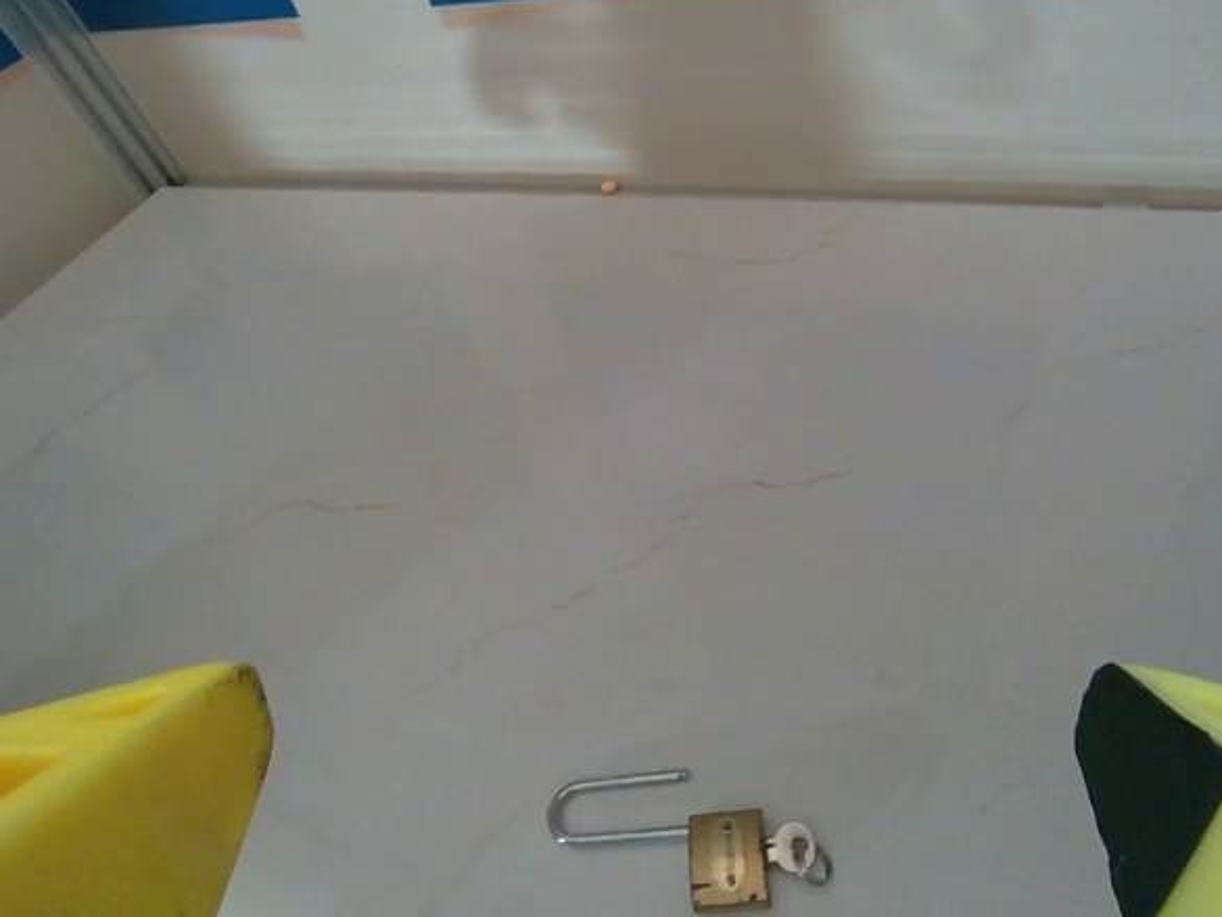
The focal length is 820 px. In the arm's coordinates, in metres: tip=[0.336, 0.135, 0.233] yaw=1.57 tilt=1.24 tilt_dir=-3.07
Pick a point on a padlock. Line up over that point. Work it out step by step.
Padlock: pixel (725, 857)
Where the gripper would land: below the image
Error right in the image ≈ -0.023 m
Error up in the image ≈ 0.043 m
Image right, in the arm's axes = (cos(yaw), sin(yaw)) = (cos(1.57), sin(1.57)) = (0.001, 1.000)
Image up, in the arm's axes = (-sin(yaw), cos(yaw)) = (-1.000, 0.001)
Move = error right * image right + error up * image up = -0.023 * (0.001, 1.000) + 0.043 * (-1.000, 0.001) = (-0.043, -0.023) m
New position = tip + move = (0.336, 0.135) + (-0.043, -0.023) = (0.293, 0.112) m
Length of the move = sqrt((-0.043)^2 + (-0.023)^2) = 0.049 m
Lined up before the move (within 0.02 m)? 0.049 >= 0.02, so no
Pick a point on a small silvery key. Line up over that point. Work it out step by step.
Small silvery key: pixel (792, 857)
Where the gripper would land: below the image
Error right in the image ≈ -0.001 m
Error up in the image ≈ 0.043 m
Image right, in the arm's axes = (cos(yaw), sin(yaw)) = (cos(1.57), sin(1.57)) = (0.001, 1.000)
Image up, in the arm's axes = (-sin(yaw), cos(yaw)) = (-1.000, 0.001)
Move = error right * image right + error up * image up = -0.001 * (0.001, 1.000) + 0.043 * (-1.000, 0.001) = (-0.043, -0.001) m
New position = tip + move = (0.336, 0.135) + (-0.043, -0.001) = (0.293, 0.134) m
Length of the move = sqrt((-0.043)^2 + (-0.001)^2) = 0.043 m
Lined up before the move (within 0.02 m)? 0.043 >= 0.02, so no
